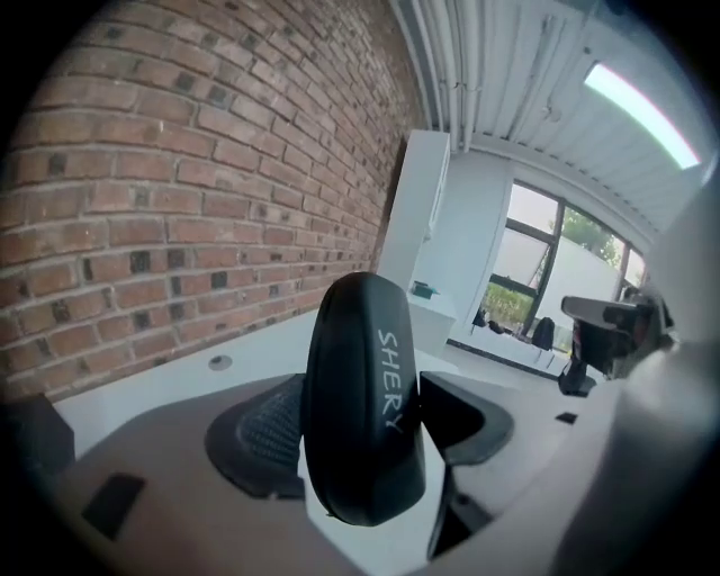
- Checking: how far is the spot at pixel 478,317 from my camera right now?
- 201.5 cm
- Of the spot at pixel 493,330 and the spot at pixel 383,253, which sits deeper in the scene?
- the spot at pixel 493,330
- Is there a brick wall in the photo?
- Yes, there is a brick wall on the left.
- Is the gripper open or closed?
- It is partly open, with its fingers on either side of a black object.
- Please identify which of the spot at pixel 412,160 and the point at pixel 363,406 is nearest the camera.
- the point at pixel 363,406
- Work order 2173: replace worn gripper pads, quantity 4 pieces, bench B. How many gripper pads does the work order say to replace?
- The work order says to replace 4 pieces.
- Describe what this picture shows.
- A fisheye view shows a gripper around a black rounded object with white lettering, above a white surface beside a brick wall, with windows in the background.
